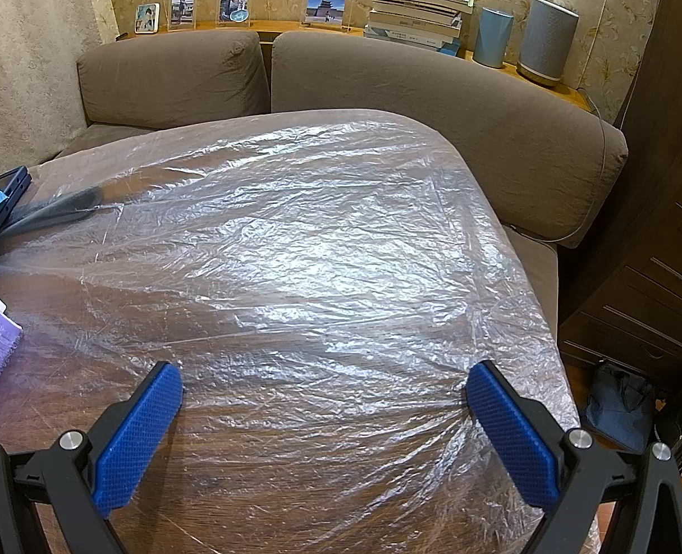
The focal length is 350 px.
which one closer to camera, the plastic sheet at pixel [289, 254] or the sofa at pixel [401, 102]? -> The plastic sheet.
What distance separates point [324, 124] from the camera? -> 21.2 cm.
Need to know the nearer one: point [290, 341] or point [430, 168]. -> Point [290, 341].
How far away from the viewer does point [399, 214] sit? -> 16.6 cm.
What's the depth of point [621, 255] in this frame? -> 64.7 cm.
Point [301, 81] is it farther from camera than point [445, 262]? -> Yep.
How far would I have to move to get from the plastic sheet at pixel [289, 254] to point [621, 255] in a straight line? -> 87.3 cm.
